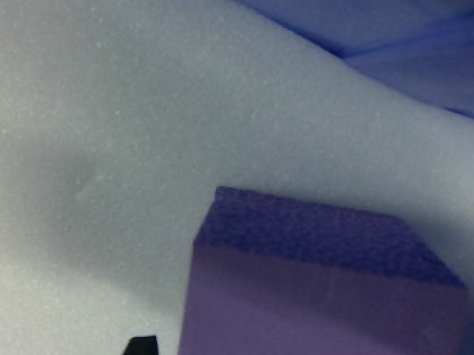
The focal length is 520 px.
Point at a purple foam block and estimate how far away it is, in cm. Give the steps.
Position in the image: (317, 340)
Edge pixels: (185, 306), (458, 344)
Span in the image = sqrt((458 - 185)^2 + (344 - 306)^2) = 276 px
Actual span ≈ 6.0 cm
Distance from the camera = focal length * actual span / span in the image = 520 * 6.0 / 276 = 11.3 cm
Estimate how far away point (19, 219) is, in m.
0.169
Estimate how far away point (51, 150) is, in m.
0.166
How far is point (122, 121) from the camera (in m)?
0.165
